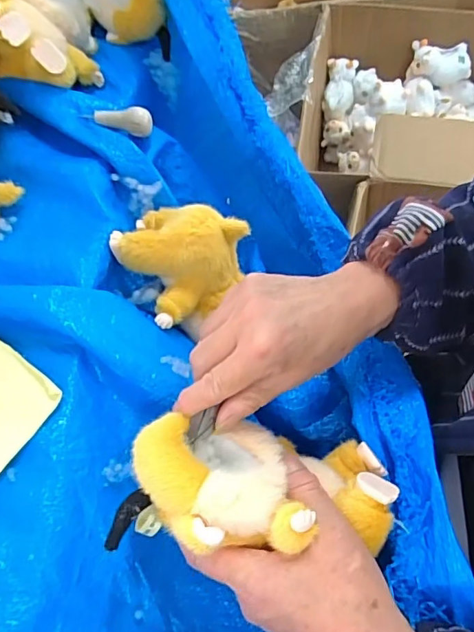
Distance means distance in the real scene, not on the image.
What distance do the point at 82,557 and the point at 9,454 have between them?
75 millimetres

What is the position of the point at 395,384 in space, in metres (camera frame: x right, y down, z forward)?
(0.121, 0.052, 0.342)

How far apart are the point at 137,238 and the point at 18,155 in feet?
0.465

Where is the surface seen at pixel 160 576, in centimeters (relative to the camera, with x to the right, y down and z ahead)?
(-4.5, 17.0, 31.7)

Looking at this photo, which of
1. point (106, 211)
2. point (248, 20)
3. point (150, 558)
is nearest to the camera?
point (150, 558)

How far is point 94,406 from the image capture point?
1.140 ft

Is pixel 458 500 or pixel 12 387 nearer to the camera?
pixel 458 500

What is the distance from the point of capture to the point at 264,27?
0.997 m

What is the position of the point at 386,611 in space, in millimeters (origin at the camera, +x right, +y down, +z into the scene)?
(77, 150, 225)

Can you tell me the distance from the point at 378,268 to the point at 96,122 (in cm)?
28.6

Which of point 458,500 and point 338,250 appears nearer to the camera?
point 458,500

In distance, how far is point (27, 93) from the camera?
1.529 ft

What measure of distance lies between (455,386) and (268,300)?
195mm

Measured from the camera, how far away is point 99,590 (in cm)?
29.6

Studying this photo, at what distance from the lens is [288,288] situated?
30.3 centimetres

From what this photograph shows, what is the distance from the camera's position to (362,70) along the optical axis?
1.055 metres

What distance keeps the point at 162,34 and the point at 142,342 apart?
34.6 centimetres

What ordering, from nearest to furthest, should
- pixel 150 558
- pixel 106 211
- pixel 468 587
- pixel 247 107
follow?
pixel 468 587 < pixel 150 558 < pixel 106 211 < pixel 247 107

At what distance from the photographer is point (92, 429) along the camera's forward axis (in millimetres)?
338

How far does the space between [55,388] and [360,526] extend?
207 millimetres

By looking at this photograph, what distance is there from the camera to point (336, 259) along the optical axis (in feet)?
1.604

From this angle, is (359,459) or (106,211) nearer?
(359,459)

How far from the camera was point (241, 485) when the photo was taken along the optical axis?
0.858 feet
